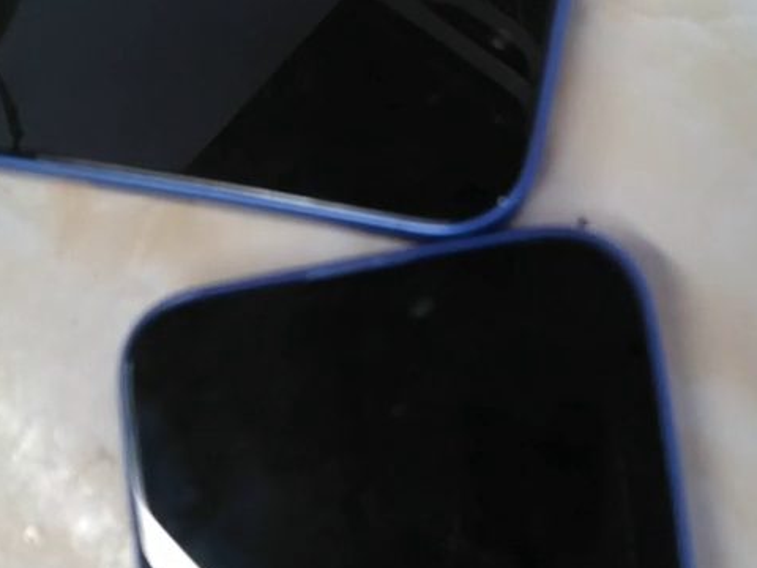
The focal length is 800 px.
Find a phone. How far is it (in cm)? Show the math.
Position in the image: (406, 475)
Edges: (136, 526), (676, 457)
Apparent size = sqrt((676 - 136)^2 + (526 - 457)^2) = 544 px
Actual size ≈ 6.9 cm
Distance from the camera = focal length * actual size / apparent size = 800 * 6.9 / 544 = 10.1 cm
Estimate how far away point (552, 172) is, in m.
0.107
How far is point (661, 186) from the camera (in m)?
0.105
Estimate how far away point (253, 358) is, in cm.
10.3
